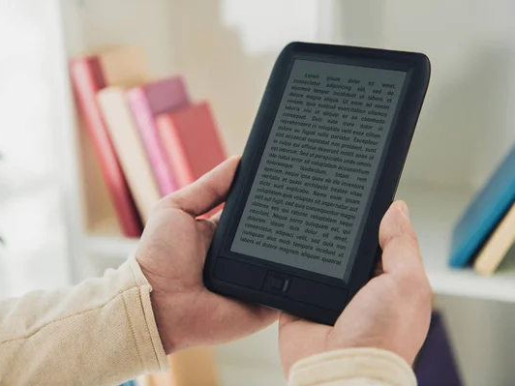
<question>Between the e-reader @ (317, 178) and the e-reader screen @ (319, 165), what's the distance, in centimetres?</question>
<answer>0.9 cm.</answer>
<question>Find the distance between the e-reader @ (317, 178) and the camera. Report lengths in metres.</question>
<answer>0.626 m.</answer>
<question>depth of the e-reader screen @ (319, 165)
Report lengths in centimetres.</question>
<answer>62.7 cm.</answer>
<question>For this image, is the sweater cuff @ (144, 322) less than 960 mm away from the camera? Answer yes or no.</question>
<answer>Yes.</answer>
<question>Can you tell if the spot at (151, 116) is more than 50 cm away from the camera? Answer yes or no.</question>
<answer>Yes.</answer>
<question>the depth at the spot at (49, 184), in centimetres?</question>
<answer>86.8 cm.</answer>
